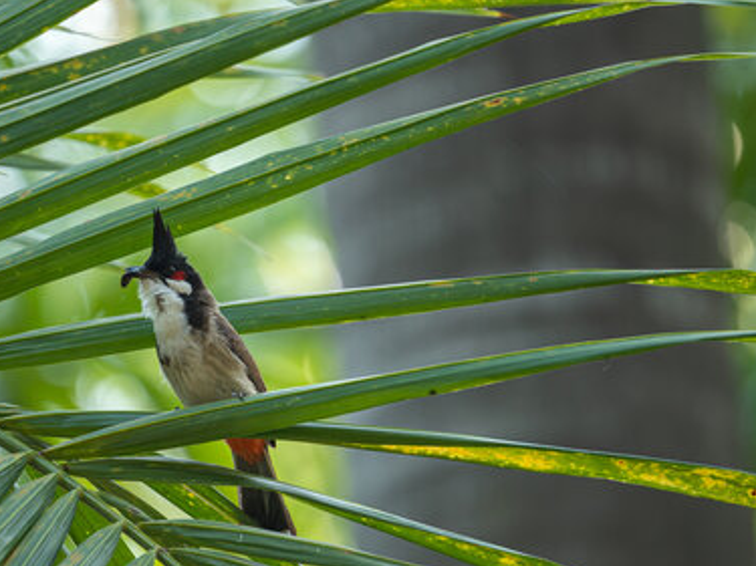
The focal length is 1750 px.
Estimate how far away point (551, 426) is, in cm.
115.4
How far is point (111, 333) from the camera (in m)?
0.806
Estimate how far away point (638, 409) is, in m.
1.160
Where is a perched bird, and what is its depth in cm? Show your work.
Location: (204, 359)
Edge pixels: (156, 210), (289, 532)
Size in the image = √((289 − 156)² + (532 − 210)²) = 348 px
True size ≈ 21.3 cm
Distance from the camera = focal length × true size ÷ size in the image = 1750 × 21.3 ÷ 348 = 107.1 cm
